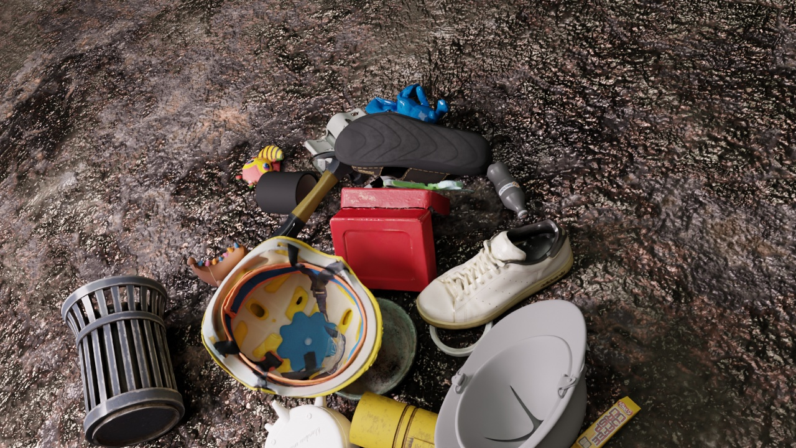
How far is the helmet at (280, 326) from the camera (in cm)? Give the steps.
Edge pixels: (201, 323), (382, 323)
Real size across the view ≈ 25.6 cm
Size in pixels = 382 - 201 = 181 px
Focal length ≈ 570 px
Depth = focal length × real size / size in pixels = 570 × 25.6 / 181 = 80.6 cm
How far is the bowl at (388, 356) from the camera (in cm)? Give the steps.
Edge pixels: (394, 302), (352, 400)
Real size across the view ≈ 15.9 cm
Size in pixels = √((394 - 352)² + (400 - 302)²) = 107 px
Depth = focal length × real size / size in pixels = 570 × 15.9 / 107 = 84.7 cm
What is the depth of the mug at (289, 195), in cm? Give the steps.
Edge pixels: (255, 186), (314, 186)
Real size across the view ≈ 10.9 cm
Size in pixels = 314 - 255 = 59 px
Depth = focal length × real size / size in pixels = 570 × 10.9 / 59 = 105.3 cm
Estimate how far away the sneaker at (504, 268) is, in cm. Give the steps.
Edge pixels: (424, 319), (566, 232)
Real size across the view ≈ 23.4 cm
Size in pixels = √((566 - 424)² + (319 - 232)²) = 167 px
Depth = focal length × real size / size in pixels = 570 × 23.4 / 167 = 79.9 cm
